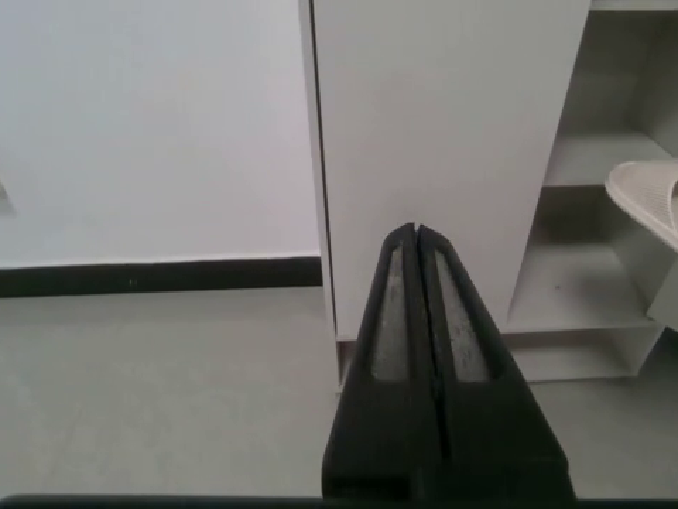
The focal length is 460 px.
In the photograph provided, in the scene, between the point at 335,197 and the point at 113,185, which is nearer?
the point at 335,197

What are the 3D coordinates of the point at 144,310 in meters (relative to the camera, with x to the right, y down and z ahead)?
(-0.389, 0.112, 0.943)

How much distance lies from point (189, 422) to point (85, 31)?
2.058 ft

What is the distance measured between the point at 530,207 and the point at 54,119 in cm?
75.6

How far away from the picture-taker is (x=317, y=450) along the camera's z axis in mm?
728

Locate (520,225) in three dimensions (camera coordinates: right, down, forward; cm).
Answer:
(23.3, -3.7, 56.9)

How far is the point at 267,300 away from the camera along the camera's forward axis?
3.098 feet

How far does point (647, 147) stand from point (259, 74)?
62.5cm

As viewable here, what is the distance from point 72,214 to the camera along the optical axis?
87.8cm

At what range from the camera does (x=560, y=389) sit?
0.80 meters

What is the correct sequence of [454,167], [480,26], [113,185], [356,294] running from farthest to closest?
[113,185], [356,294], [454,167], [480,26]

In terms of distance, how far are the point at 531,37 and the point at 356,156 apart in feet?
0.70

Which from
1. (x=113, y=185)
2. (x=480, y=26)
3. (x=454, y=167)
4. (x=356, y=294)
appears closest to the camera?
(x=480, y=26)

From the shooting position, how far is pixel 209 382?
823 mm

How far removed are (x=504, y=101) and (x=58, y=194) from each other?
0.78 meters

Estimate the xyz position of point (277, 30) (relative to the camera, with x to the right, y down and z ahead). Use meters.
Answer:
(-0.093, -0.340, 0.700)

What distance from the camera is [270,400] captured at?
0.79 metres

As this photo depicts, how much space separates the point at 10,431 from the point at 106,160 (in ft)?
1.56

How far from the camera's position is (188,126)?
0.79 m

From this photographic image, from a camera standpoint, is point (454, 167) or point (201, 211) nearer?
point (454, 167)

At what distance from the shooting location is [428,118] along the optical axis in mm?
481

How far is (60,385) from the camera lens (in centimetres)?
83.5

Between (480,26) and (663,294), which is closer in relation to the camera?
(480,26)
